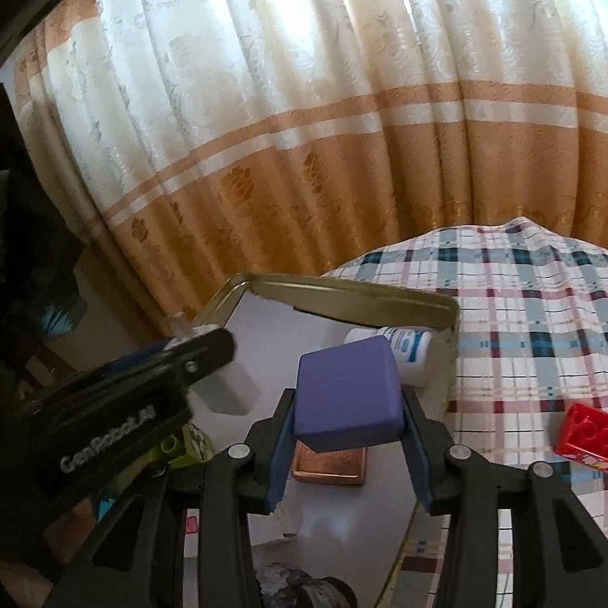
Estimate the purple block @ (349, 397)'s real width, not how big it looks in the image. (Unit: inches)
1.5 inches

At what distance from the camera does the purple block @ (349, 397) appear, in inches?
3.9 inches

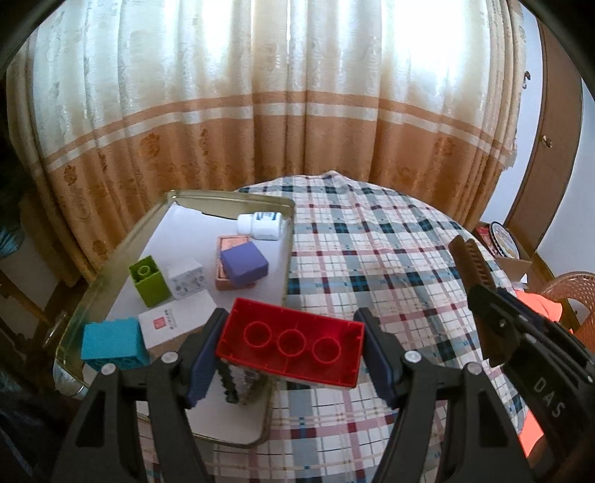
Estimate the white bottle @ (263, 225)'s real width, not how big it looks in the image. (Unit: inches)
1.4 inches

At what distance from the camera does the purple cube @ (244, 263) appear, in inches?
8.7 inches

